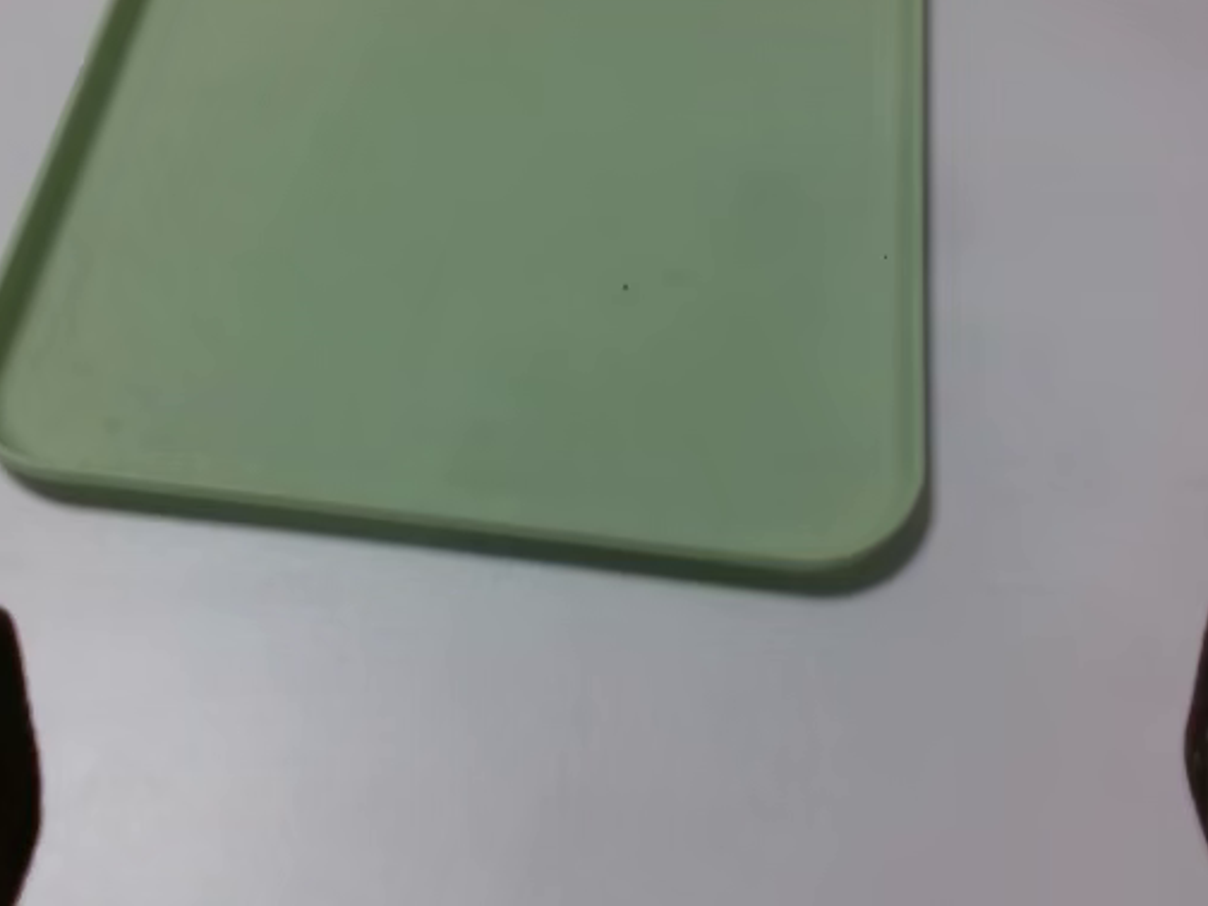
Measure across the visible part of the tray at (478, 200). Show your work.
True size ≈ 27.5 cm
Opposite edges: (46, 165), (921, 165)
Size in the image = 921 − 46 = 875 px
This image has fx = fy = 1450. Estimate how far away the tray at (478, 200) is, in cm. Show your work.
Depth = focal length × true size ÷ size in the image = 1450 × 27.5 ÷ 875 = 45.6 cm
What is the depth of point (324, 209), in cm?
45.6
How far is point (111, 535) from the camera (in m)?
0.40
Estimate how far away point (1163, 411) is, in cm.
41.4
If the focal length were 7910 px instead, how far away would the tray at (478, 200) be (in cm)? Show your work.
Depth = focal length × true size ÷ size in the image = 7910 × 27.5 ÷ 875 = 248.6 cm
